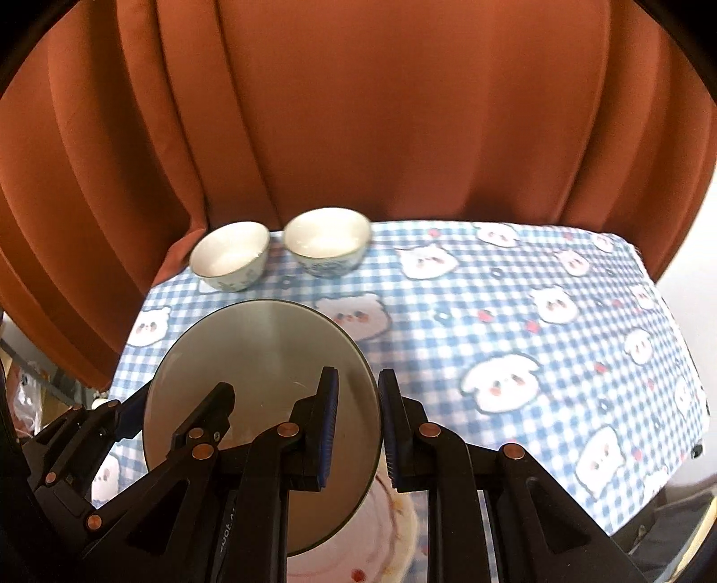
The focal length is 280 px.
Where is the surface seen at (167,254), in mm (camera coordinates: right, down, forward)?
(-354, -99, 426)

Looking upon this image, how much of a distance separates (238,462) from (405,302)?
33.5cm

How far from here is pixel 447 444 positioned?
0.070 metres

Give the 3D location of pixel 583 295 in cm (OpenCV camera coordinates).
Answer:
(41.9, -2.3, 38.1)

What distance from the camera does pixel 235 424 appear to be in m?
0.139

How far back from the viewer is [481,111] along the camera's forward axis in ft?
1.050

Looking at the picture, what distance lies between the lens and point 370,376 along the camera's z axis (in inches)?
4.28

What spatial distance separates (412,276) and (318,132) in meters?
0.263

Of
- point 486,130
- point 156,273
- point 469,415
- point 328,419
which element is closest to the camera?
point 328,419

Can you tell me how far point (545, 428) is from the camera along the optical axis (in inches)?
9.89

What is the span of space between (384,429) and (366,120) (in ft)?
1.334

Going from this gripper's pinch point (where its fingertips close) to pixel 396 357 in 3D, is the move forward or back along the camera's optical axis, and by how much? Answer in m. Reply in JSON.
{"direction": "forward", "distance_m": 0.198}

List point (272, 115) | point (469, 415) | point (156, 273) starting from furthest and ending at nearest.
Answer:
point (156, 273)
point (272, 115)
point (469, 415)

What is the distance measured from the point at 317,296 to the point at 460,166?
1.075 feet

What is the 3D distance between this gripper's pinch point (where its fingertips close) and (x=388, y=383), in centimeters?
2.8

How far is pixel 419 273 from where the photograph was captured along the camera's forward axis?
0.416m

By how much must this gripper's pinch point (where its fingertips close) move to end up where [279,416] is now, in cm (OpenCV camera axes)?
(-4.3, 2.4, 1.2)

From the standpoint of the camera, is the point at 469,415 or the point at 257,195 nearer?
the point at 469,415

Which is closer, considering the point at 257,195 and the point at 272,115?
the point at 272,115

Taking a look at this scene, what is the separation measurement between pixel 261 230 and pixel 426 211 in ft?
0.982

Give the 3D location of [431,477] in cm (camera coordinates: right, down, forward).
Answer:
(2.0, 4.6, 6.3)

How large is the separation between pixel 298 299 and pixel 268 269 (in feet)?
0.289

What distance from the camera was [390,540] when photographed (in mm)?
163

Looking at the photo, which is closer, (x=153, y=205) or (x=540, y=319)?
(x=540, y=319)

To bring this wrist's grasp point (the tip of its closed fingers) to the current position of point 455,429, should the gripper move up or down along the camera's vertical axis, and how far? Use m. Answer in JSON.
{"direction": "down", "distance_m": 0.096}

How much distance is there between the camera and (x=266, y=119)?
319 mm

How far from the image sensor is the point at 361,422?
0.107m
